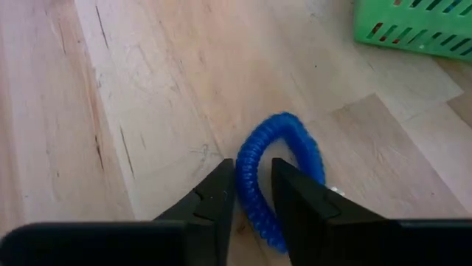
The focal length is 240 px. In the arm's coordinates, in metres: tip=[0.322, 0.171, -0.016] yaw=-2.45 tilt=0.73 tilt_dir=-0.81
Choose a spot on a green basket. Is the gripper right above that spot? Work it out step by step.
Green basket: at (422, 26)
Going straight down, the gripper lands at: (257, 172)
Error right in the image ~ 0.081 m
Error up in the image ~ 0.067 m
Image right, in the arm's axes = (cos(yaw), sin(yaw)) = (cos(-2.45), sin(-2.45)) = (-0.770, -0.638)
Image up, in the arm's axes = (-sin(yaw), cos(yaw)) = (0.638, -0.770)
Move = error right * image right + error up * image up = 0.081 * (-0.770, -0.638) + 0.067 * (0.638, -0.770) = (-0.020, -0.103) m
Target = tip + move = (0.322, 0.171) + (-0.020, -0.103) = (0.302, 0.068) m
Length of the move = sqrt((-0.020)**2 + (-0.103)**2) = 0.105 m
Lined up (within 0.02 m)? 0.105 >= 0.02, so no
